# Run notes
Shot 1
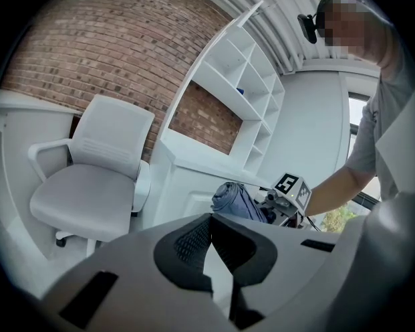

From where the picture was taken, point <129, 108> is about 504 mm away.
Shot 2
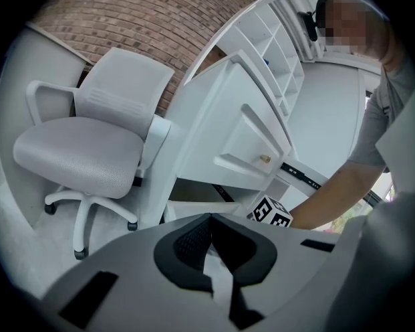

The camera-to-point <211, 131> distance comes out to 157 mm.
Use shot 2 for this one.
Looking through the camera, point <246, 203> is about 434 mm away.
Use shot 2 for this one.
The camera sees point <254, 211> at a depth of 239 mm.
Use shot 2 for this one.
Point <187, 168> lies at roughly 169 mm from the camera.
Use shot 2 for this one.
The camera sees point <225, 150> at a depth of 187 mm.
